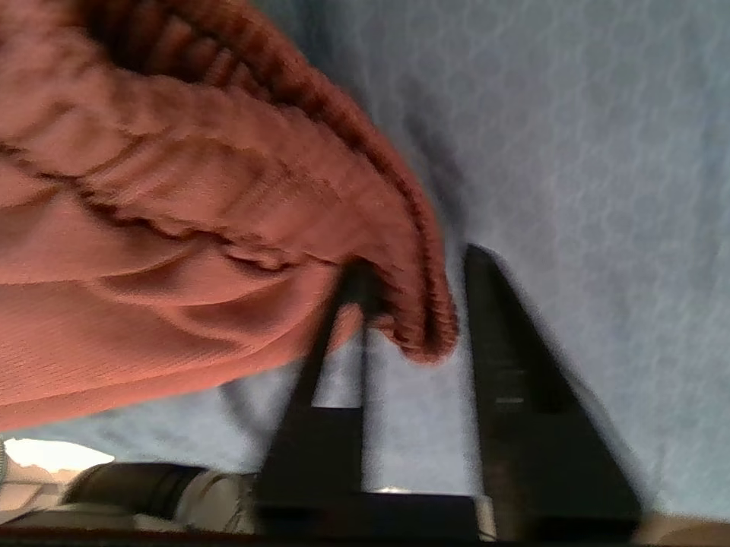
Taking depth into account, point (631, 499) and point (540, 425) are 1.6 centimetres apart.
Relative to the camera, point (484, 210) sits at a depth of 12.7 centimetres.
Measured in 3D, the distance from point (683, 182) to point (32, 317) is 17.5 centimetres.
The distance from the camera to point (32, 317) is 13.9 centimetres.
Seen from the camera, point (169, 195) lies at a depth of 11.2 centimetres.
